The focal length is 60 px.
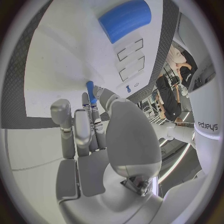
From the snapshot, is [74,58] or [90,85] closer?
[74,58]

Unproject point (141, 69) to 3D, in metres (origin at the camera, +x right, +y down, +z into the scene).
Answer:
(0.098, -0.105, 0.163)

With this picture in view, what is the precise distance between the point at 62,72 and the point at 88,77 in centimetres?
5.2

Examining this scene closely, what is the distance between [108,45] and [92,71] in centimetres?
5.2

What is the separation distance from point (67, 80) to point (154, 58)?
244 mm

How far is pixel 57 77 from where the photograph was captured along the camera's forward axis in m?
0.08

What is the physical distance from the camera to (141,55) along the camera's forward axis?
0.12 m

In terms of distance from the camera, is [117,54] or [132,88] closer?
[117,54]

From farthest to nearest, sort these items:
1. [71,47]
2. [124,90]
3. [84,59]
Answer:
[124,90]
[84,59]
[71,47]

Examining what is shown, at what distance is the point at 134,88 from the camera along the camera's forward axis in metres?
0.27

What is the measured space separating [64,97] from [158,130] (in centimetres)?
47.7

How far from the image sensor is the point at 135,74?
0.578 ft

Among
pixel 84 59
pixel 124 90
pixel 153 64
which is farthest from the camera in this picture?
pixel 124 90

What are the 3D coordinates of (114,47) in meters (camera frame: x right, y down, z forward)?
(0.008, -0.089, 0.088)

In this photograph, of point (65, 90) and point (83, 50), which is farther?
point (65, 90)

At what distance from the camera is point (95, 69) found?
0.11 meters

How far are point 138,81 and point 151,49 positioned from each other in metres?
0.13

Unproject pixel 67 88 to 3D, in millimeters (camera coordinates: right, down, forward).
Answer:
(-92, -40, 116)

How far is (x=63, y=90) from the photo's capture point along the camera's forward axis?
113mm

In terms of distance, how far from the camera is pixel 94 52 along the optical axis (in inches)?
3.24

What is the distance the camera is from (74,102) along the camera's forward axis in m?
0.17

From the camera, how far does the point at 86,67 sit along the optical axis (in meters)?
0.10

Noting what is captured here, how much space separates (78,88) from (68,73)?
4.4 cm
